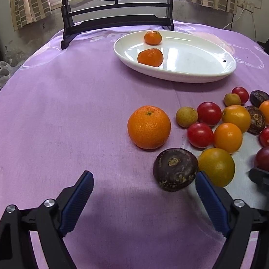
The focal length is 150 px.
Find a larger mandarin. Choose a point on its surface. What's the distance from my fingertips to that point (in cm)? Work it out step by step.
Where the fingertips would meet: pixel (143, 172), depth ≈ 13.1 cm
Larger mandarin: pixel (149, 127), depth ≈ 14.0 cm
Forward = object depth − fingertip depth = 14.0 − 13.1 = 0.9 cm
Right of the fingertips ≈ 0.5 cm
Down from the fingertips ≈ -4.1 cm
Straight-line distance = √(forward² + right² + down²) = √(0.9² + 0.5² + (-4.1)²) = 4.2 cm
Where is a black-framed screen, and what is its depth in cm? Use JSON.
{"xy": [117, 22], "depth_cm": 38.2}
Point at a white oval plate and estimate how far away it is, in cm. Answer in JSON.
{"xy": [194, 76], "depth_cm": 18.8}
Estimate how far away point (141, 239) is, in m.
0.11
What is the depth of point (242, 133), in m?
0.16
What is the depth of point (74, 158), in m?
0.15
